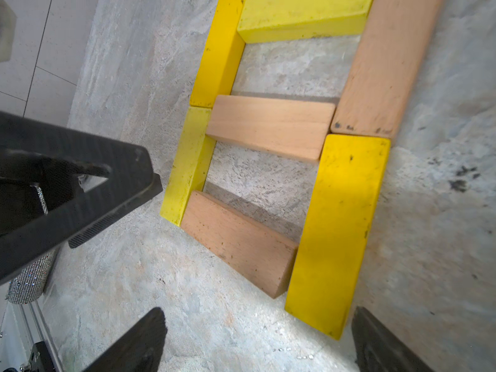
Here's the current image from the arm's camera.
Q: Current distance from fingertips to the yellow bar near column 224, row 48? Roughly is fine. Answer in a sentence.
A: Right now, the yellow bar near column 224, row 48 is 17 cm from the gripper tips.
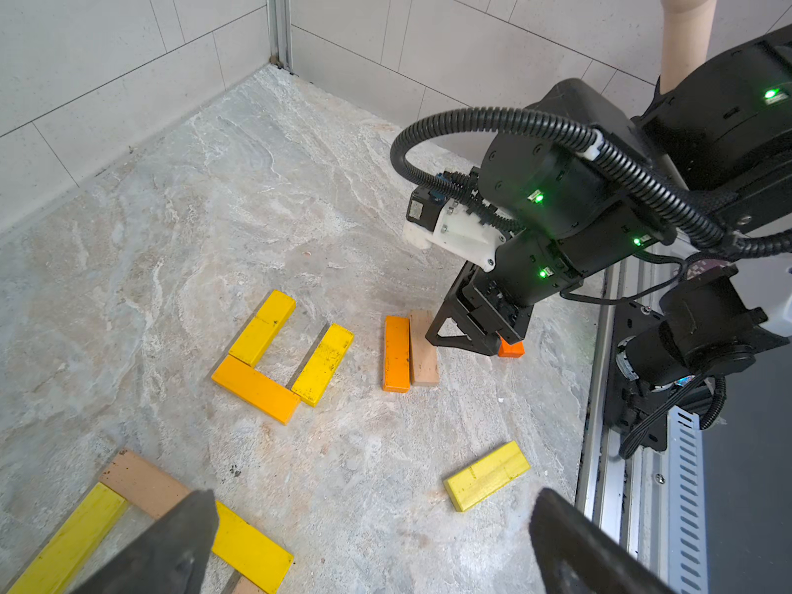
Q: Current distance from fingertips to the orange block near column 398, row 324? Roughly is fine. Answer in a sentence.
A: Right now, the orange block near column 398, row 324 is 31 cm from the gripper tips.
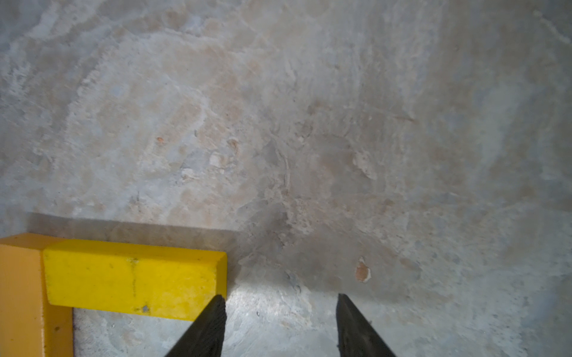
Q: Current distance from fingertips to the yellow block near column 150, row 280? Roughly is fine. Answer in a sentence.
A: Right now, the yellow block near column 150, row 280 is 6 cm from the gripper tips.
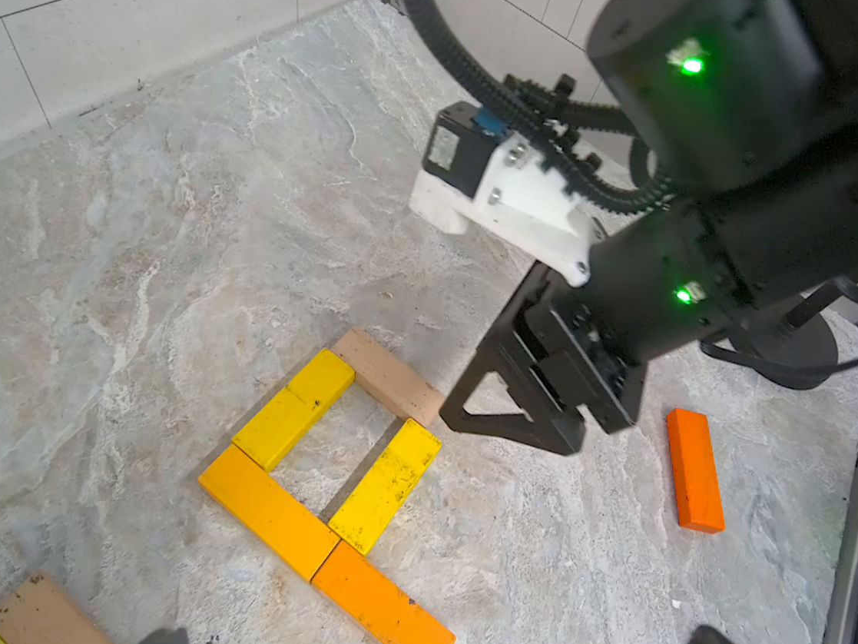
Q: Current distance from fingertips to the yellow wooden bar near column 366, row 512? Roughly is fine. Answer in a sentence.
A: Right now, the yellow wooden bar near column 366, row 512 is 23 cm from the gripper tips.
